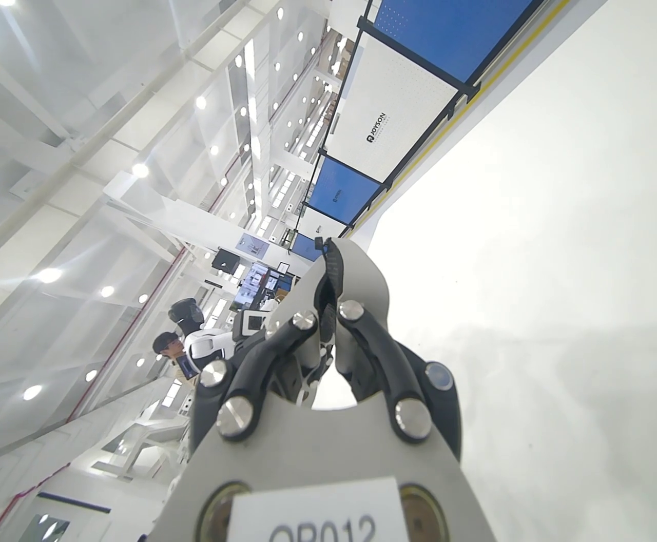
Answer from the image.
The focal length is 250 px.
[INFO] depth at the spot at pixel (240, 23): 5066 millimetres
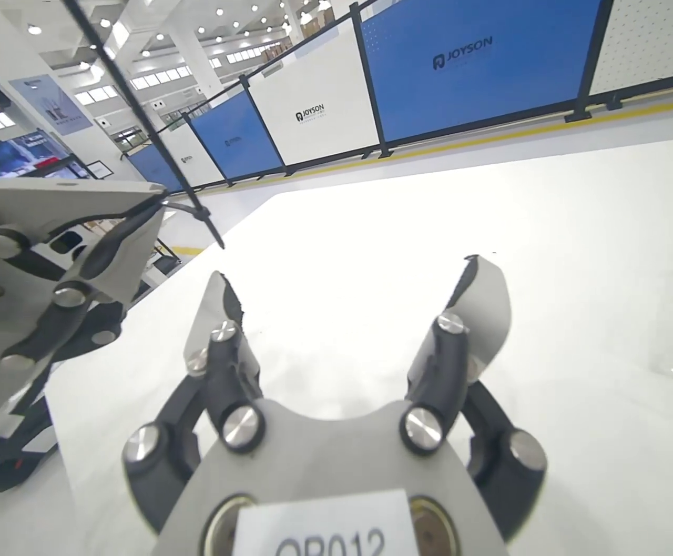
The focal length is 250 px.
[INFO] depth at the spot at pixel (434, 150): 1992 millimetres
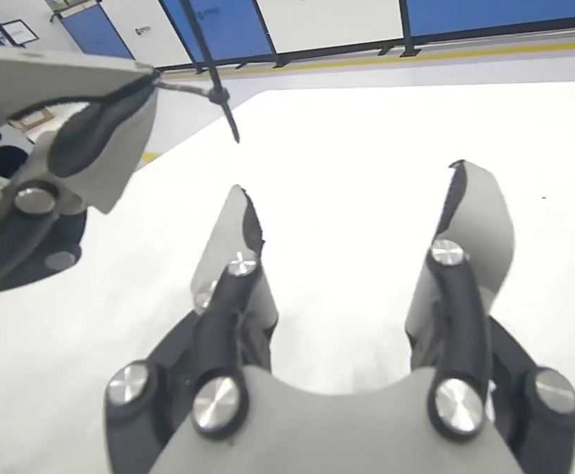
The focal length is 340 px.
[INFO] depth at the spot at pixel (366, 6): 2059 millimetres
